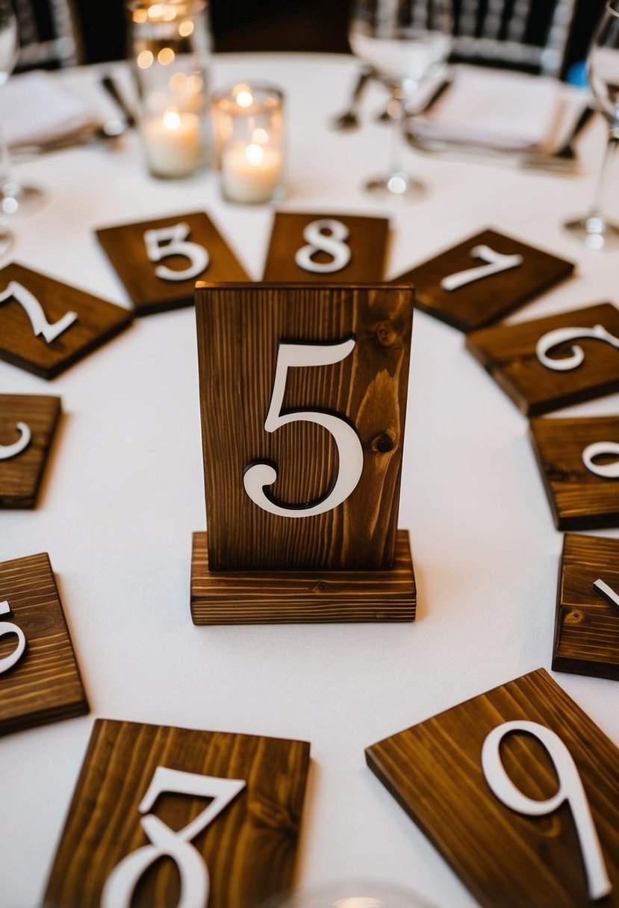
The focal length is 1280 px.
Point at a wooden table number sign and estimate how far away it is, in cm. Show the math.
Location: (303, 452)
Opposite edges: (300, 621), (306, 286)
Apparent span = sqrt((306 - 300)^2 + (621 - 286)^2) = 335 px
True span ≈ 20.1 cm
Depth = focal length * true span / apparent span = 1280 * 20.1 / 335 = 76.8 cm
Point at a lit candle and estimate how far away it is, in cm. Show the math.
Location: (172, 143)
Opposite edges: (169, 108), (176, 176)
Apparent span = sqrt((176 - 169)^2 + (176 - 108)^2) = 68 px
True span ≈ 6.3 cm
Depth = focal length * true span / apparent span = 1280 * 6.3 / 68 = 118.6 cm
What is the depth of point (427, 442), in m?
0.922
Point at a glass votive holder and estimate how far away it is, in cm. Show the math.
Location: (249, 142)
Opposite edges: (246, 84), (254, 203)
Apparent span = sqrt((254 - 246)^2 + (203 - 84)^2) = 119 px
True span ≈ 10.5 cm
Depth = focal length * true span / apparent span = 1280 * 10.5 / 119 = 112.9 cm
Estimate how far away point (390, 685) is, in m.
0.772
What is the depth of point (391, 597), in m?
0.795
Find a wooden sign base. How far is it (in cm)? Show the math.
Location: (303, 593)
Opposite edges: (190, 595), (416, 591)
Apparent span = sqrt((416 - 190)^2 + (595 - 591)^2) = 226 px
True span ≈ 14.0 cm
Depth = focal length * true span / apparent span = 1280 * 14.0 / 226 = 79.3 cm
